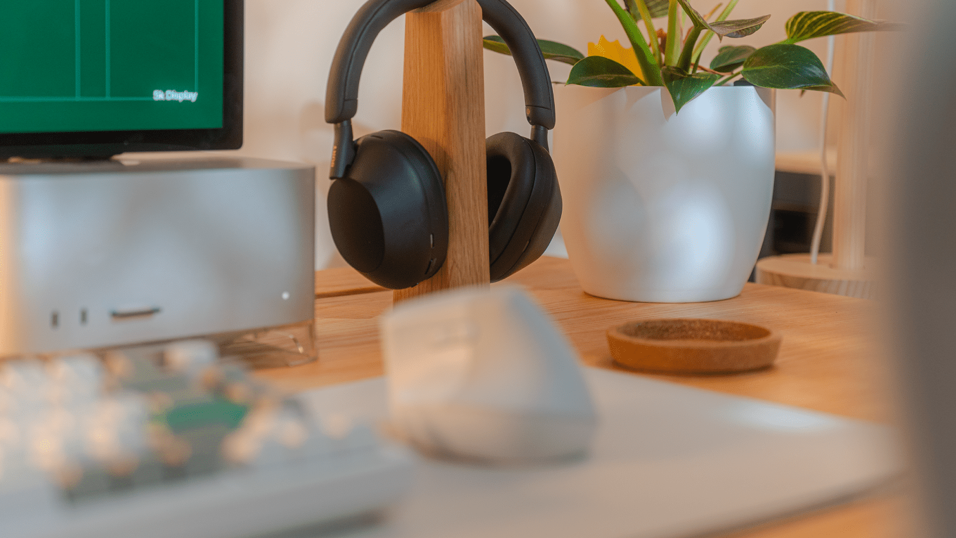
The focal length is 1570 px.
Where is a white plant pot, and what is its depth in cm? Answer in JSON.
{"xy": [664, 190], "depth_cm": 106.0}
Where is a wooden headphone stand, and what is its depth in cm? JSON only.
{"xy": [451, 129], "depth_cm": 98.8}
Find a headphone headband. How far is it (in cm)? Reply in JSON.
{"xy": [417, 0], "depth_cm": 101.7}
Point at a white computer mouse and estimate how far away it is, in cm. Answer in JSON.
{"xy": [485, 378], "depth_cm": 66.4}
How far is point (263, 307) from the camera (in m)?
0.855
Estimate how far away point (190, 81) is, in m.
0.935
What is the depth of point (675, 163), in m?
1.057
